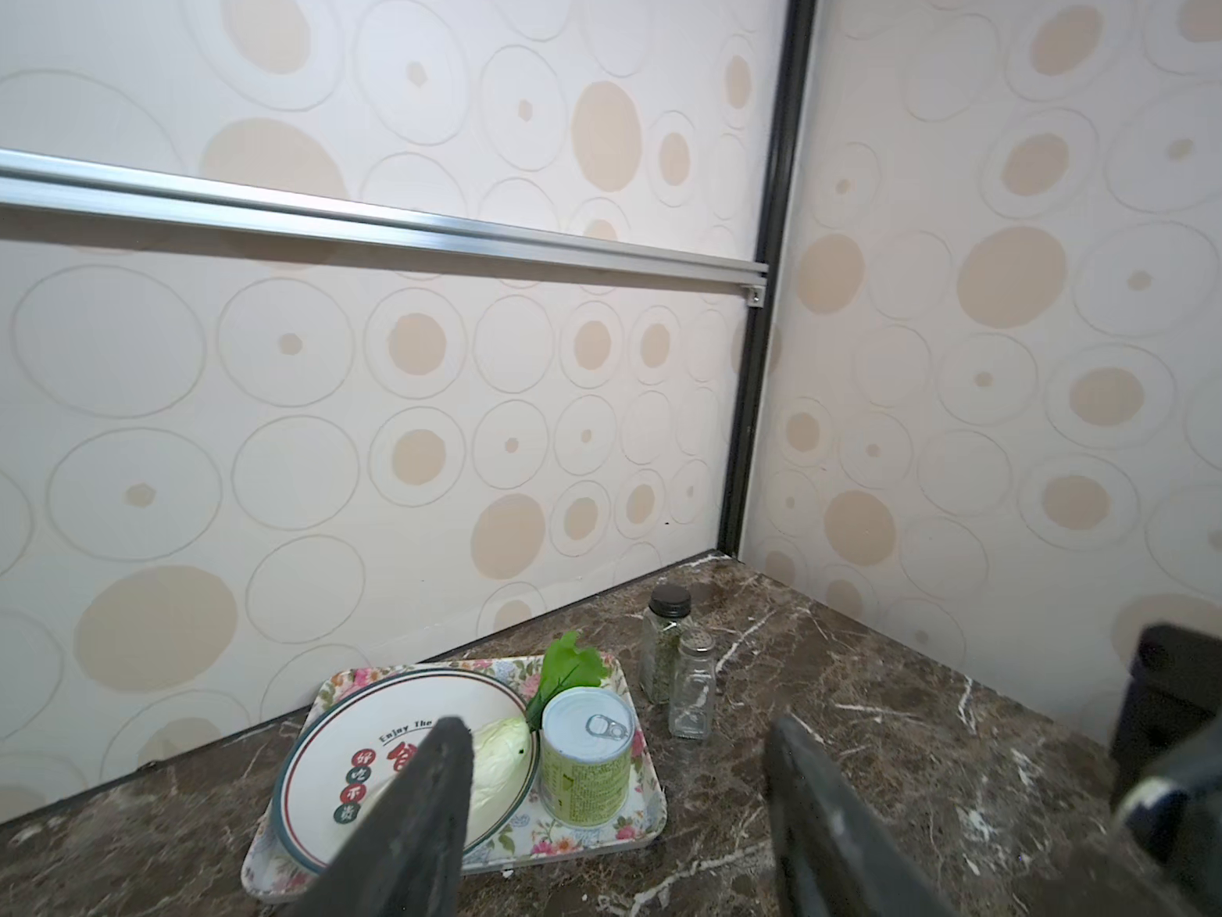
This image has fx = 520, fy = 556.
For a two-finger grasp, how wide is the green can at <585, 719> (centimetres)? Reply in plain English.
Just about 6.8 centimeters.
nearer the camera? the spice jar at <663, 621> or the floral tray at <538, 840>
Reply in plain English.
The floral tray, I think.
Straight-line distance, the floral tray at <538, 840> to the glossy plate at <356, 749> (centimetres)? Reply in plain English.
approx 17.4 centimeters
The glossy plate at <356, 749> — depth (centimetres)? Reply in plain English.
Depth: 44.4 centimeters.
